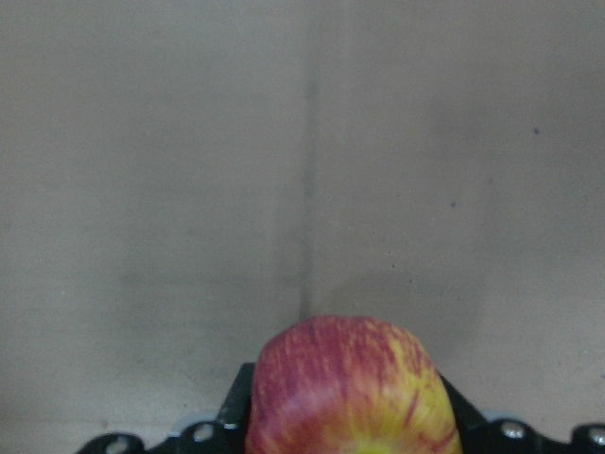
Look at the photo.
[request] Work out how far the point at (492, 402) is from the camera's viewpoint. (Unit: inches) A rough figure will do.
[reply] about 7 inches
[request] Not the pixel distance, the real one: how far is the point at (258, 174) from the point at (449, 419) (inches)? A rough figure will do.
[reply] about 5 inches
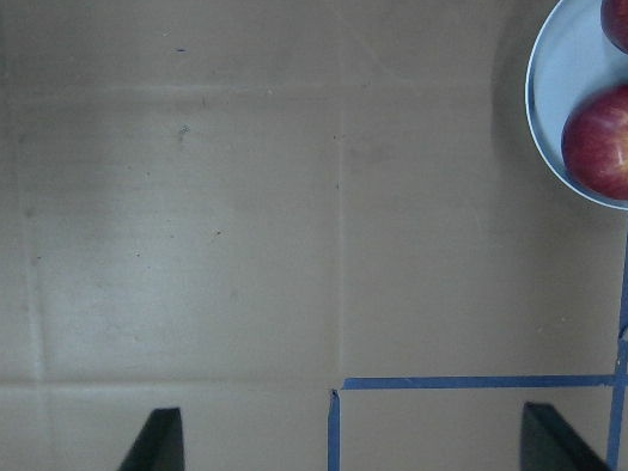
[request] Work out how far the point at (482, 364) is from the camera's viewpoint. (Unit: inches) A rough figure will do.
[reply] about 18 inches
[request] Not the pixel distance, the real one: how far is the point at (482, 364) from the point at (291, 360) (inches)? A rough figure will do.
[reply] about 6 inches
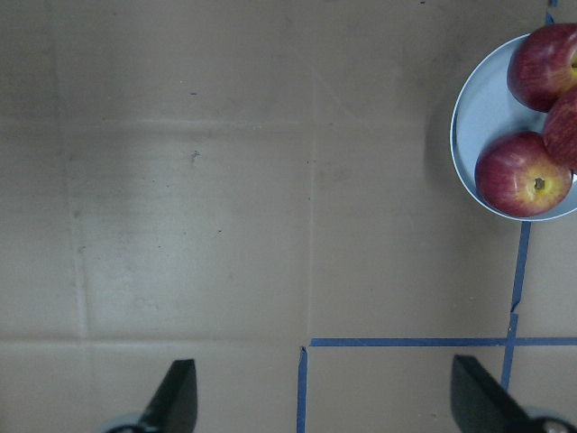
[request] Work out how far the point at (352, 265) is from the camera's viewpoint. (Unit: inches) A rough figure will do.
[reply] about 18 inches
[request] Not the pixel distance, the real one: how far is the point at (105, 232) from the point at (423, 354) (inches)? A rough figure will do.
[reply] about 15 inches
